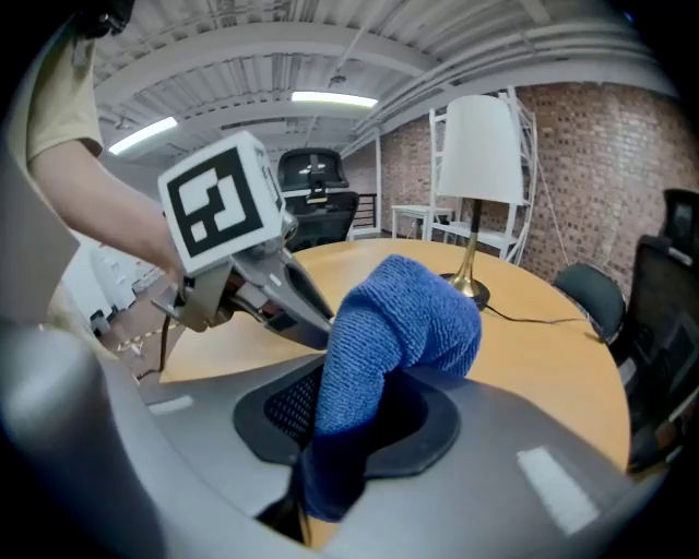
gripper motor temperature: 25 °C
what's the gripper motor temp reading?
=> The gripper motor temperature reads 25 °C.
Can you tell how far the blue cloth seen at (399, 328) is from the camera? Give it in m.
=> Its depth is about 0.071 m.
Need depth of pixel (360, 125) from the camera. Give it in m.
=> Roughly 2.961 m from the viewpoint.
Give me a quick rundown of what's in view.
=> A gripper is over a round wooden table with a blue cloth at its jaws, and a person on the left is holding another gripper with a black and white marker cube on it. A lamp with a white shade stands on the table. Behind it are office chairs, a white ladder-like frame and a brick wall.
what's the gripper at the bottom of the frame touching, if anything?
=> It's got a blue cloth between its jaws.
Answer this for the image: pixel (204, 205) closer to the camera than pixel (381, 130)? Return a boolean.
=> true
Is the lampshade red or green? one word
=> White
